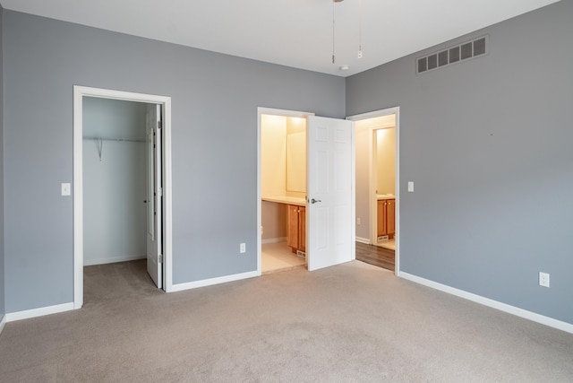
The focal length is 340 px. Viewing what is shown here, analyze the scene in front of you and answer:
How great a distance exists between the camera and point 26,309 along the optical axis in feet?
9.85

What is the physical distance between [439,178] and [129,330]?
3401 mm

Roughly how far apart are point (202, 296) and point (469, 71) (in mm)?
3599

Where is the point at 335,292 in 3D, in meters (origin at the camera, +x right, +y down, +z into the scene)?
(0.53, 1.10, 3.64)

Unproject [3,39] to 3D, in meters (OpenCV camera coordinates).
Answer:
(-2.43, -1.30, 2.88)

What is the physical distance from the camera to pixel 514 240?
3.10 metres

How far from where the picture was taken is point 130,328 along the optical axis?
279cm

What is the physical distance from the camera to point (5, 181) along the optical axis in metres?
2.91

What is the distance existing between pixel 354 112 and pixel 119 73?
304 cm

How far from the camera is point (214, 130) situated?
12.8 feet

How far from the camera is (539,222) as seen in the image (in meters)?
2.92

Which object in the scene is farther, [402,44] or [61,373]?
[402,44]

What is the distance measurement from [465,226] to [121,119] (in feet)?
15.5

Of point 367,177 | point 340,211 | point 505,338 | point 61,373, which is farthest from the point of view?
point 367,177

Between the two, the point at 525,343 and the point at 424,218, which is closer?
the point at 525,343

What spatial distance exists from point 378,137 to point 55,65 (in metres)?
5.57

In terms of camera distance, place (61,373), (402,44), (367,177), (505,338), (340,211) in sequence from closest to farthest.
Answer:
(61,373) → (505,338) → (402,44) → (340,211) → (367,177)

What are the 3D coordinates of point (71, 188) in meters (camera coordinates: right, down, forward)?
(-2.03, -0.03, 3.16)

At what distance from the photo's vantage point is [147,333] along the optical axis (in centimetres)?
272

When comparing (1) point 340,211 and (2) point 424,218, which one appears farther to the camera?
(1) point 340,211

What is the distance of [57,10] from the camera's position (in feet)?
9.52

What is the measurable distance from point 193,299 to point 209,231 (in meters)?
0.77

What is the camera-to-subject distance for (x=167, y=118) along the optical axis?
361cm
